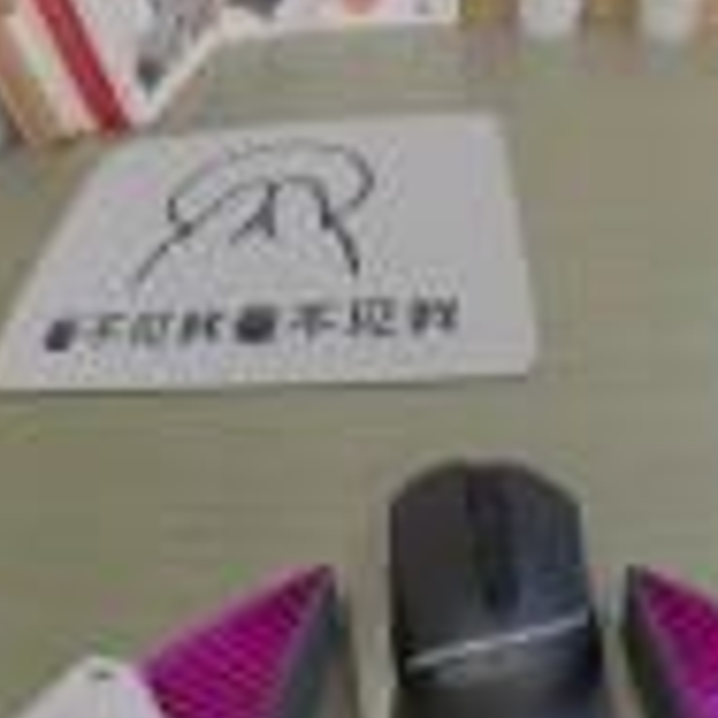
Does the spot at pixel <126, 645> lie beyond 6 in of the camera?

yep

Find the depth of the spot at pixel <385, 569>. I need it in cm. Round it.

It's roughly 21 cm from the lens.

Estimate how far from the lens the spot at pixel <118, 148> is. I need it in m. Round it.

Somewhere near 0.42 m.

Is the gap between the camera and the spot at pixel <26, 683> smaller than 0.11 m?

nope

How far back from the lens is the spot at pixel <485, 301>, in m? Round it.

0.28 m, roughly.

